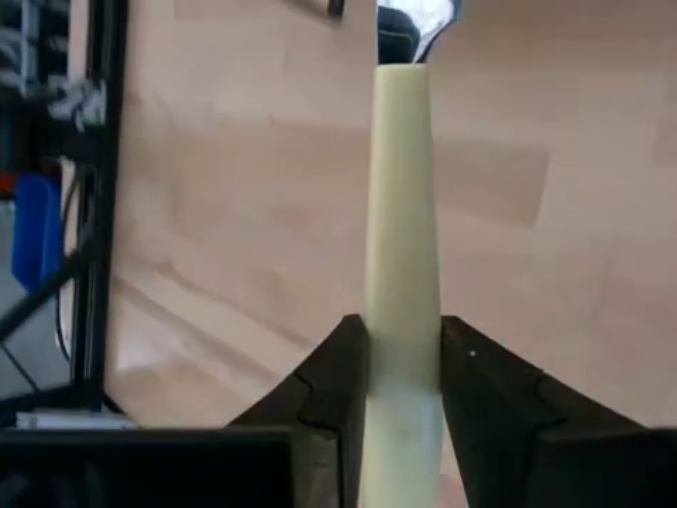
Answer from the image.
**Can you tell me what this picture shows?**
A black gripper holds a long cream-colored handle with a shiny metal part at its far end, above a light wooden surface, with a black frame and a blue container off to the left.

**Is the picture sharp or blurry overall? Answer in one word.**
Blurry

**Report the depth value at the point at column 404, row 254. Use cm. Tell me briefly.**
I'd estimate 9.8cm.

